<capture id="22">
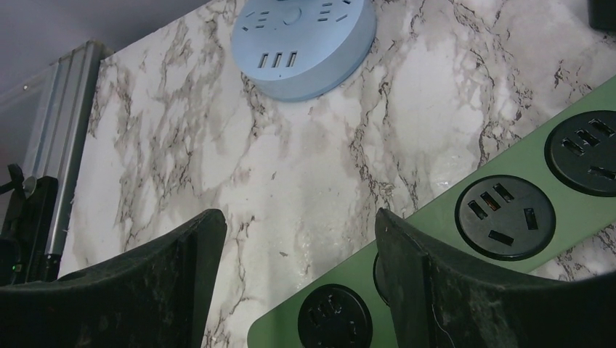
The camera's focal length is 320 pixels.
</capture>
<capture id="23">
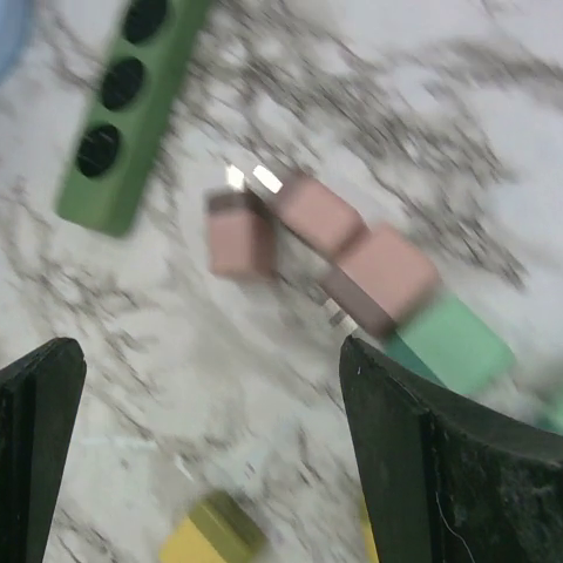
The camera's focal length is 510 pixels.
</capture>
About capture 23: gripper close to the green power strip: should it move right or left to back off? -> right
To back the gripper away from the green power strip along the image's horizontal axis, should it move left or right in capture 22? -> left
